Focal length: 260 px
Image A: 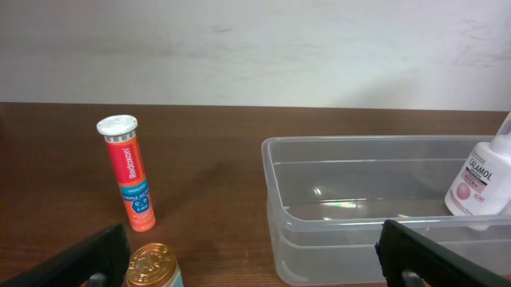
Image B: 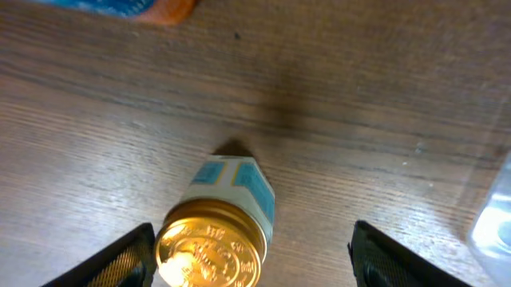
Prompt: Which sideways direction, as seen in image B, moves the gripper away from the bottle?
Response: right

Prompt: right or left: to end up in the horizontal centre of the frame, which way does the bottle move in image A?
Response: right

